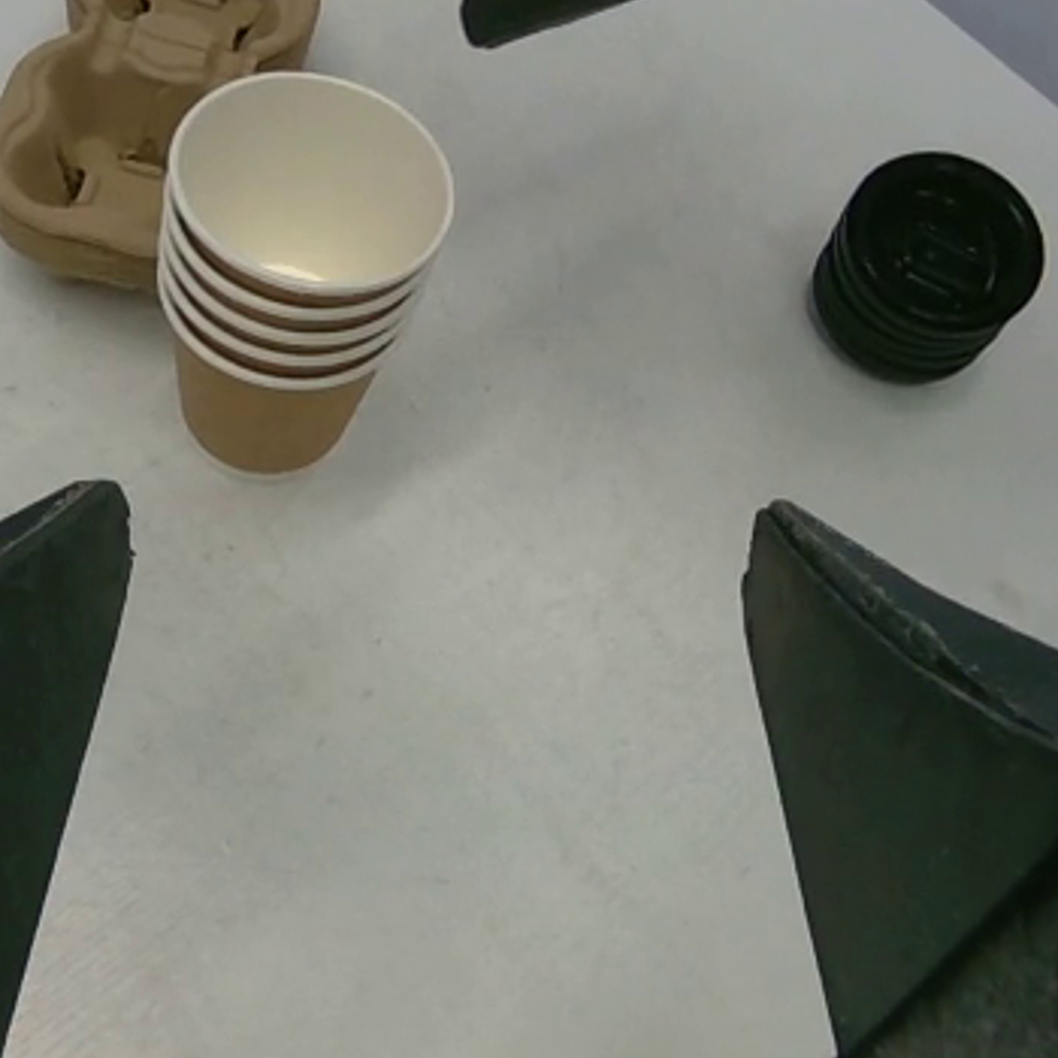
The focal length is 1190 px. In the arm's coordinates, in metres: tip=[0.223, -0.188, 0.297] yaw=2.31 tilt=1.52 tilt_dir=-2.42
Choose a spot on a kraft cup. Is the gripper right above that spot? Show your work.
Kraft cup: pixel (306, 179)
Where the gripper would land: (236, 951)
Error right in the image ≈ -0.015 m (measured in the arm's xy plane; from this camera angle, the point appears right of the landing spot)
Error up in the image ≈ 0.219 m
Image right, in the arm's axes = (cos(yaw), sin(yaw)) = (cos(2.31), sin(2.31)) = (-0.674, 0.739)
Image up, in the arm's axes = (-sin(yaw), cos(yaw)) = (-0.739, -0.674)
Move = error right * image right + error up * image up = -0.015 * (-0.674, 0.739) + 0.219 * (-0.739, -0.674) = (-0.152, -0.159) m
Target = tip + move = (0.223, -0.188) + (-0.152, -0.159) = (0.071, -0.347) m
Distance to move = sqrt((-0.152)^2 + (-0.159)^2) = 0.220 m
Lined up (within 0.02 m)? 0.220 >= 0.02, so no
